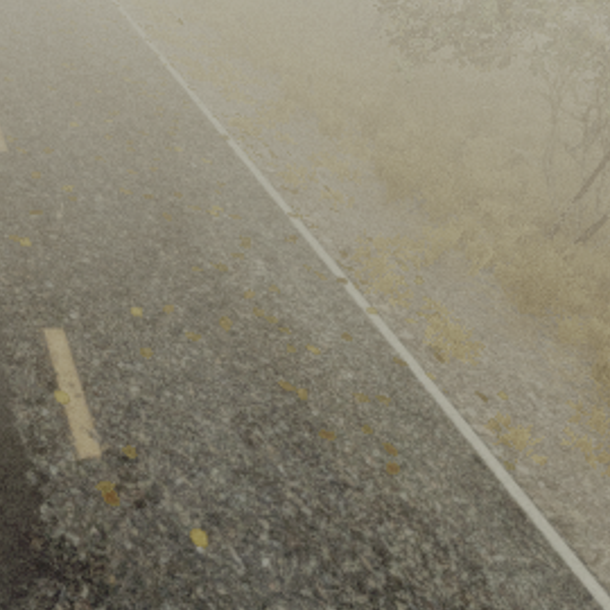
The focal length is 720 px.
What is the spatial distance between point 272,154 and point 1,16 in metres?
5.67

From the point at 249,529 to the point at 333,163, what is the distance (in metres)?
7.94

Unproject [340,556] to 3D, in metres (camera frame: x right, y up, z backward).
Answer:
(0.22, -1.78, -5.06)

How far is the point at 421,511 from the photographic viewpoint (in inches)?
228

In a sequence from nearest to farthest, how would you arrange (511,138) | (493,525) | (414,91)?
(493,525)
(511,138)
(414,91)

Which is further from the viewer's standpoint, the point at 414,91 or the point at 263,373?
the point at 414,91

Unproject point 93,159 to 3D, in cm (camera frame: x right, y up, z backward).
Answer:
(-270, 183, -901)

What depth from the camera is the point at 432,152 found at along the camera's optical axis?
39.7 ft

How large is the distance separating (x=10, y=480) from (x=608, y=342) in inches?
297

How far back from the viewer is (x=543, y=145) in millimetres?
15236

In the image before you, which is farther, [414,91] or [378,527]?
[414,91]

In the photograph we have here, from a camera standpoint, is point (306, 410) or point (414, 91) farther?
point (414, 91)

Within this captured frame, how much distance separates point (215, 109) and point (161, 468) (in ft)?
28.6

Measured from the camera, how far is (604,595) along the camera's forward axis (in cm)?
584

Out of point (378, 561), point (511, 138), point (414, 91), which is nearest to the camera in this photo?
point (378, 561)

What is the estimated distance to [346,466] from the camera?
5.90 m

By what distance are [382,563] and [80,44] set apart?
10872 mm

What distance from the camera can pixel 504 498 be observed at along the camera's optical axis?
6.37 m

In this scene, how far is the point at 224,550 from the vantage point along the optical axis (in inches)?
186

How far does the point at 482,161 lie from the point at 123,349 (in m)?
8.95

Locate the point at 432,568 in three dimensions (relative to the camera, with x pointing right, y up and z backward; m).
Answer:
(0.89, -1.92, -5.33)

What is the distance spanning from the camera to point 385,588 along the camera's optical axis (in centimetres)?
499

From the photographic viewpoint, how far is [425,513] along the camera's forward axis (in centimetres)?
579
